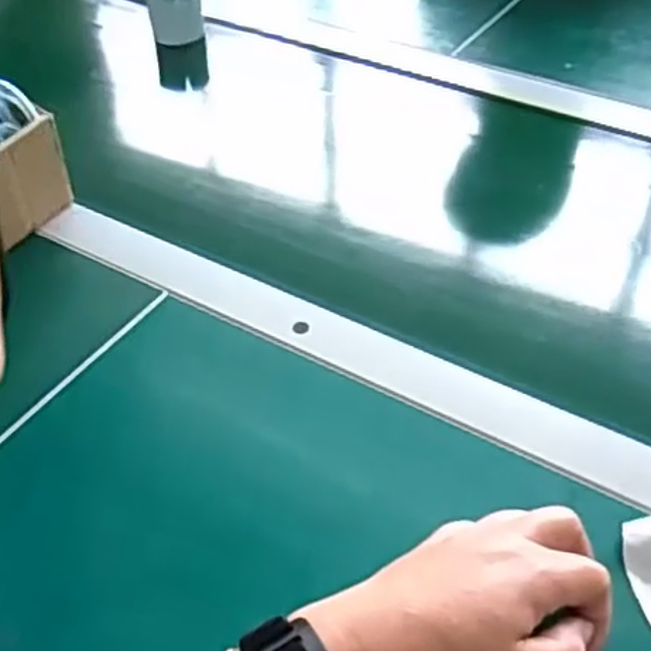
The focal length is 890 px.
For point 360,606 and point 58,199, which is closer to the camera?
point 360,606

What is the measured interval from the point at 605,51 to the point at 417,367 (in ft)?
1.500

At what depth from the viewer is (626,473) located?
47.2 cm

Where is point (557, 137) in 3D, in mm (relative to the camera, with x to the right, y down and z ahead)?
(341, -277, 1332)

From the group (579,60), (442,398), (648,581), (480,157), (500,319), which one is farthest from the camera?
(480,157)

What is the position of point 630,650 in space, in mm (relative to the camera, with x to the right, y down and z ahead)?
(138, 147, 406)

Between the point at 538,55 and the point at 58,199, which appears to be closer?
the point at 58,199

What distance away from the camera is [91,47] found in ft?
6.922

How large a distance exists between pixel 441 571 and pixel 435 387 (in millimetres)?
165

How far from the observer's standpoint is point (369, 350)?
0.544 meters

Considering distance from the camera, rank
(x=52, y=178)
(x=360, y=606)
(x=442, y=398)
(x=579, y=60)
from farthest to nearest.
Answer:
1. (x=579, y=60)
2. (x=52, y=178)
3. (x=442, y=398)
4. (x=360, y=606)

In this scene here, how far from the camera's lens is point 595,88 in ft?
2.583

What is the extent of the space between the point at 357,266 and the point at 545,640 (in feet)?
1.052

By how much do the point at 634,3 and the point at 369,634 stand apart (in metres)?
0.778

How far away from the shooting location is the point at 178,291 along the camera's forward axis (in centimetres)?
58.8

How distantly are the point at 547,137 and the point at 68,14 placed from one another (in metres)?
1.181

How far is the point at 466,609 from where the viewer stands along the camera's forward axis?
348 mm

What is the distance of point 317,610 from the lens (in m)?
0.350

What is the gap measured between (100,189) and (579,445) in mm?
2122

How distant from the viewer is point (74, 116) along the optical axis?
7.287 feet

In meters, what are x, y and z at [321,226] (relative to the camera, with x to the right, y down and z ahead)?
(-0.003, -0.071, 0.643)

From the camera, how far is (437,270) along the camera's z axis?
601 millimetres

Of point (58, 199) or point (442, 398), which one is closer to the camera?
point (442, 398)
